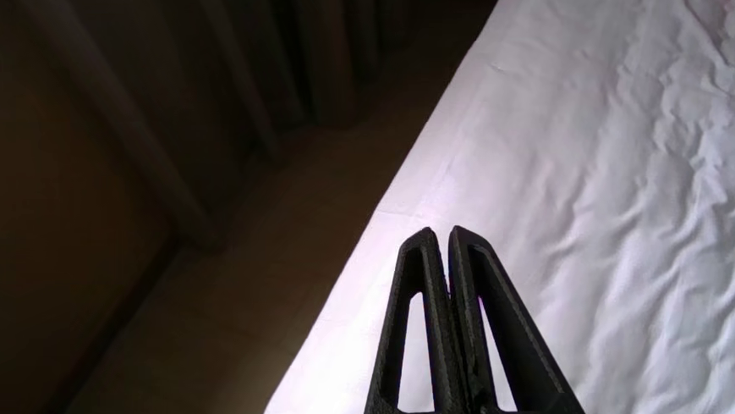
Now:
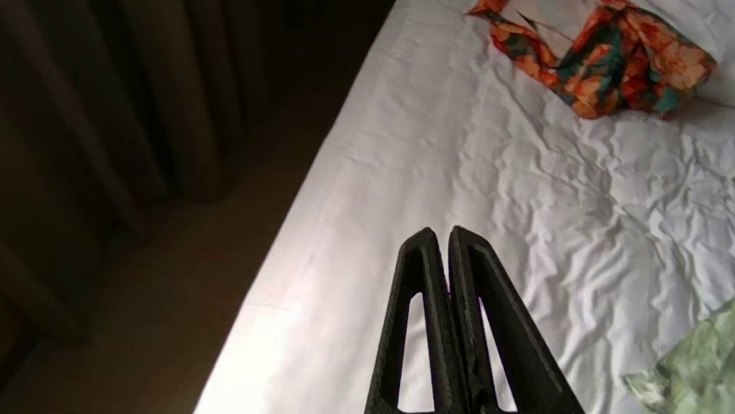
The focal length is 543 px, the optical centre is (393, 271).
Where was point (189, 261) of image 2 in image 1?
[318, 186]
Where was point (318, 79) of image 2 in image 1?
[456, 8]
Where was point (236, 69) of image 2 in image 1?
out of view
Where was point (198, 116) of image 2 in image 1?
[337, 38]
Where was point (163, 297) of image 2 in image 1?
[293, 219]
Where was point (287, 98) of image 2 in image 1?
[424, 28]
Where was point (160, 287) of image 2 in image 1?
[290, 209]
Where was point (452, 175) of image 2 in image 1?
[609, 89]
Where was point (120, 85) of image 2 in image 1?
[266, 3]
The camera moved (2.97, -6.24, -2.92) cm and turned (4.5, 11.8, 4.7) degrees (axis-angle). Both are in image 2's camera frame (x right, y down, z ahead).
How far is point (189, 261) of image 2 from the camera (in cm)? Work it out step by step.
In image 1: (318, 186)
Lens distortion: small
Corrected for the turn = (318, 186) rotated by (-4.5, -11.8, -4.7) degrees = (195, 237)
Shift in y = 237 - 261 = -24 px
Pixels from centre = 237 - 271 = -34 px
Depth = (focal length * move down - pixels from centre * move ahead) / shift = (543 * (-6.24) - (-34) * (-2.92)) / (-24) = (-3388.32 - 99.28) / (-24) = -3487.6 / (-24) = 145.3 cm
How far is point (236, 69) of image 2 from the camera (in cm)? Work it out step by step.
In image 1: out of view, so can't triangulate
Depth by eye ~ 158.8 cm
